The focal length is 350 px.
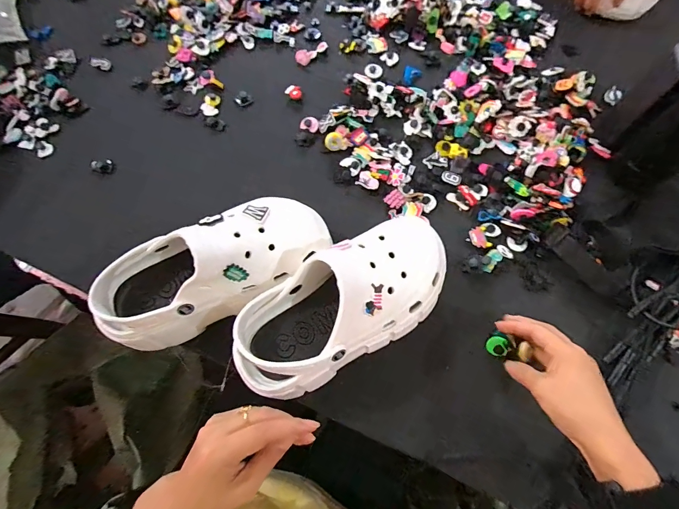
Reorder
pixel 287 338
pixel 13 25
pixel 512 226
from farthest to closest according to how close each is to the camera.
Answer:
1. pixel 13 25
2. pixel 512 226
3. pixel 287 338

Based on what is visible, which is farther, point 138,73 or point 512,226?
point 138,73

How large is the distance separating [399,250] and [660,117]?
0.397m

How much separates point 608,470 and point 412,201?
0.330 m

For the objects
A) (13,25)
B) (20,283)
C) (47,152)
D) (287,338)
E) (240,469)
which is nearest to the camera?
(240,469)

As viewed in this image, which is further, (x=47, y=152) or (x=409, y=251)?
(x=47, y=152)

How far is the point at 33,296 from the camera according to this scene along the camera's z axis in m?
1.098

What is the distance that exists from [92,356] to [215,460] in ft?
2.129

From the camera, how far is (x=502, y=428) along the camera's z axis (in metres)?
0.719

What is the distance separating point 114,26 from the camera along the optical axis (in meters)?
0.581

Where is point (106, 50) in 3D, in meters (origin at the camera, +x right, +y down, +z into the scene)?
(-0.368, -0.322, 0.570)

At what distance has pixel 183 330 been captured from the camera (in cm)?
36.6

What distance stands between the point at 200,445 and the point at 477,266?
34.8cm

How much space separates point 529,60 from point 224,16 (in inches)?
19.08

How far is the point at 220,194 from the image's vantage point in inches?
20.46

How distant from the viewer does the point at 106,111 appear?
51.8 centimetres

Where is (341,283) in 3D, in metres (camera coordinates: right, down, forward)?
(0.002, 0.027, 0.310)

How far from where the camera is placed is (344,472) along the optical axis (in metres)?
0.636

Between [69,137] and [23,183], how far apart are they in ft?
0.292

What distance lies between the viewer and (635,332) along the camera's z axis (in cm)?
38.0

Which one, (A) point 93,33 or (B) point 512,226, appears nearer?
(B) point 512,226

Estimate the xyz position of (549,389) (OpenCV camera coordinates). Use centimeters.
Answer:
(19.3, 12.4, 31.1)

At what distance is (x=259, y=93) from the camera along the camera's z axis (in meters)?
0.532
